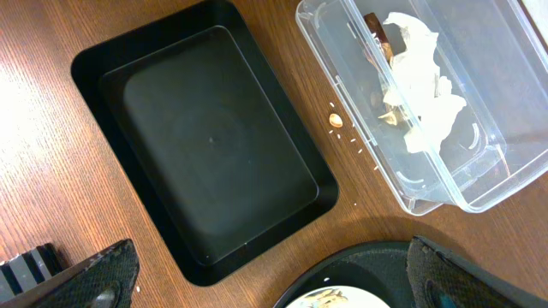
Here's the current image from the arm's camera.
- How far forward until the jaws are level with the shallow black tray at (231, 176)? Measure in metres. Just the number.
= 0.214
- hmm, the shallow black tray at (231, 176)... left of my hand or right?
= left
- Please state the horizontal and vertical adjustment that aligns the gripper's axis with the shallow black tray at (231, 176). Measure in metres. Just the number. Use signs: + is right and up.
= [-0.051, -0.097]
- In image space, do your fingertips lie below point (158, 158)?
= yes
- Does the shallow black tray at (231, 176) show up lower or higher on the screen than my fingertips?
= higher
